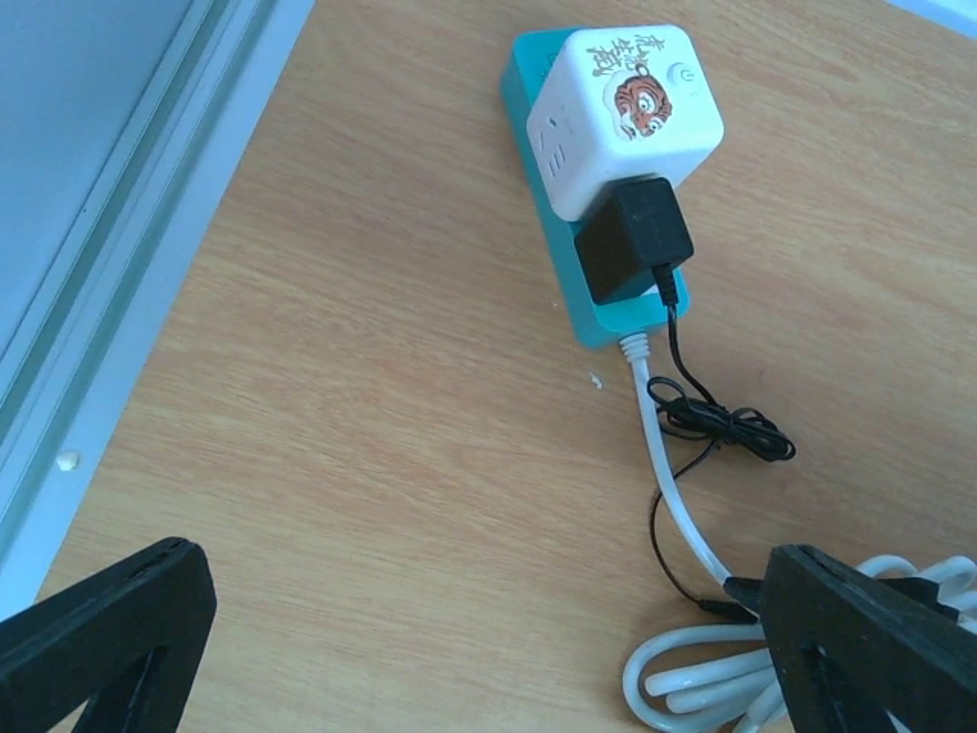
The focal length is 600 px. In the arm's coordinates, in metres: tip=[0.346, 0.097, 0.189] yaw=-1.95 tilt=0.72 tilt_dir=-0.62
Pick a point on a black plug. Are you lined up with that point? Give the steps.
Black plug: at (635, 240)
Spot straight below the gripper: (408, 531)
Error right in the picture ≈ 0.076 m
Error up in the picture ≈ 0.110 m
Picture right, in the arm's axes = (cos(yaw), sin(yaw)) = (cos(-1.95), sin(-1.95)) = (-0.370, -0.929)
Picture up, in the arm's axes = (-sin(yaw), cos(yaw)) = (0.929, -0.370)
Move = error right × picture right + error up × picture up = 0.076 × (-0.370, -0.929) + 0.110 × (0.929, -0.370) = (0.074, -0.111) m
Goal = tip + move = (0.346, 0.097) + (0.074, -0.111) = (0.420, -0.014) m
Distance to move = √(0.074² + (-0.111)²) = 0.133 m
Lined up (within 0.02 m)? 0.133 ≥ 0.02, so no
